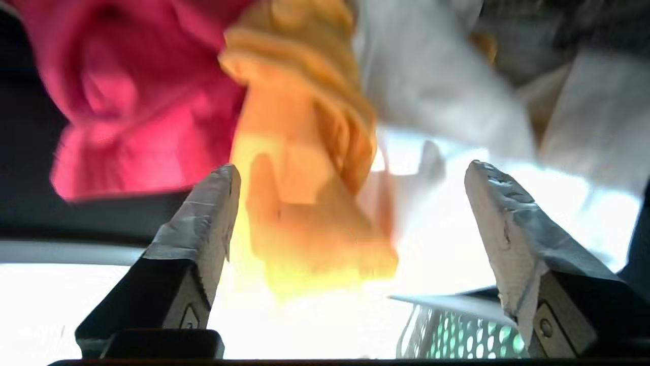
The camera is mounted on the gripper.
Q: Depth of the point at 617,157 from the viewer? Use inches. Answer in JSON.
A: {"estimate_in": 7.6}
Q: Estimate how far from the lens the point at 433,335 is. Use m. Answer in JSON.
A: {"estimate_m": 0.580}
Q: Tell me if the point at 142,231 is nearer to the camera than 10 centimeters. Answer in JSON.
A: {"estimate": false}
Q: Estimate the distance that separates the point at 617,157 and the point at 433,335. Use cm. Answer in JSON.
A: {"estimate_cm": 48.2}
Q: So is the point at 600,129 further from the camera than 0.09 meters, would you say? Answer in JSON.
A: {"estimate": true}
